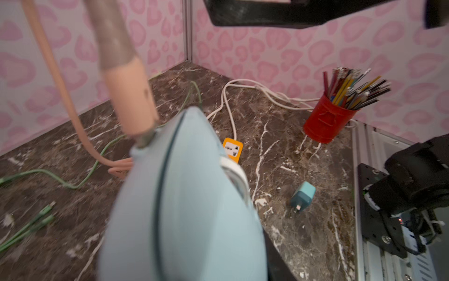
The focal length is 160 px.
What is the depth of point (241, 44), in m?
0.640
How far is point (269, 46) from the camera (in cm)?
59.4
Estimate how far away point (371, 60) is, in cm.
47.4
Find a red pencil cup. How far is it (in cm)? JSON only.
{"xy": [329, 117], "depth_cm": 42.1}
